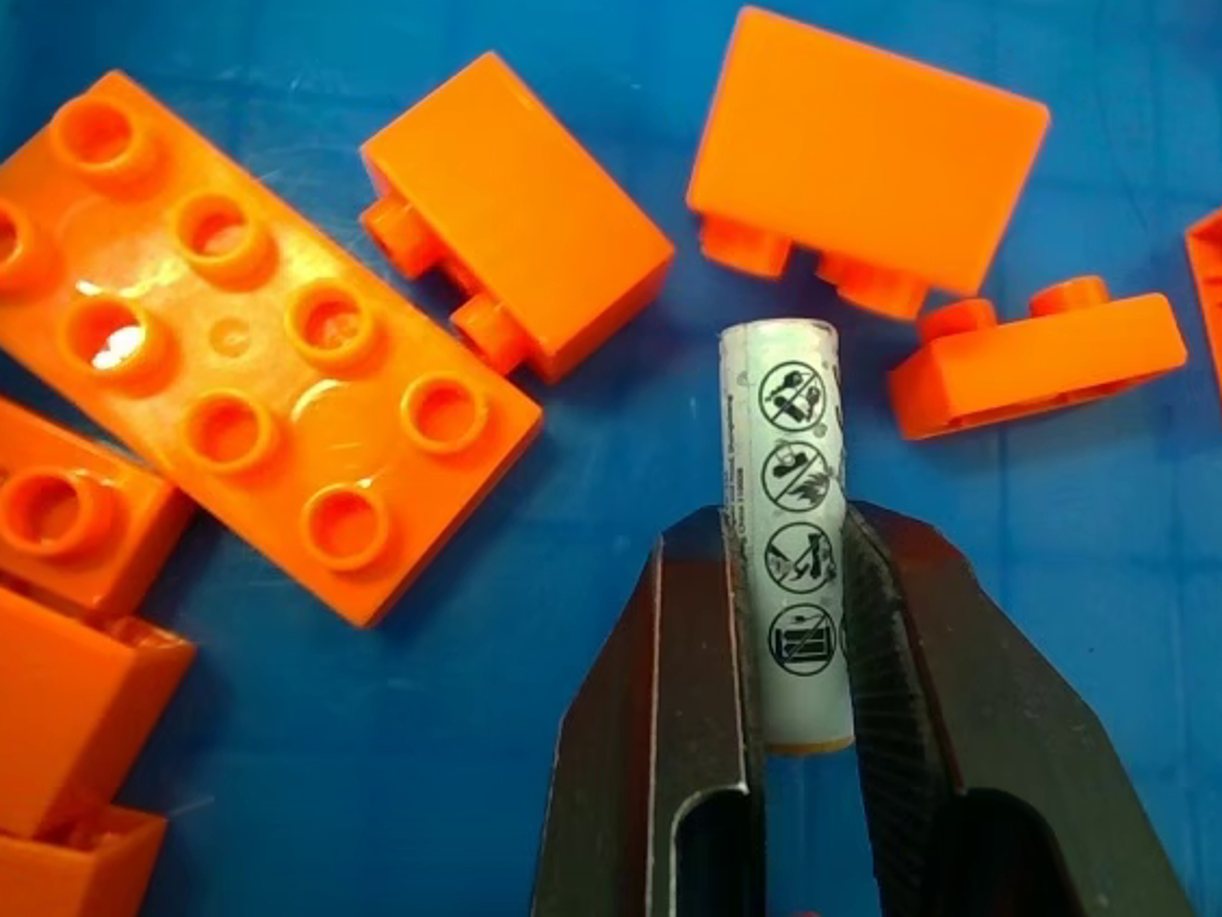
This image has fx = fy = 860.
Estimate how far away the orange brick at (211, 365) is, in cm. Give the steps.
Physical size ≈ 3.0 cm
Endpoints: (142, 453), (317, 233)
Apparent size = √((317 − 142)² + (453 − 233)²) = 281 px
Distance = focal length × physical size / apparent size = 860 × 3.0 / 281 = 9.2 cm
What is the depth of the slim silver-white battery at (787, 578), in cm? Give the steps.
Physical size ≈ 4.9 cm
Endpoints: (779, 319), (793, 750)
Apparent size = √((793 − 779)² + (750 − 319)²) = 431 px
Distance = focal length × physical size / apparent size = 860 × 4.9 / 431 = 9.8 cm
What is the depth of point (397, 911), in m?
0.097
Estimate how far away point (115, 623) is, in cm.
9.0
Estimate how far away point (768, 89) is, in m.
0.094
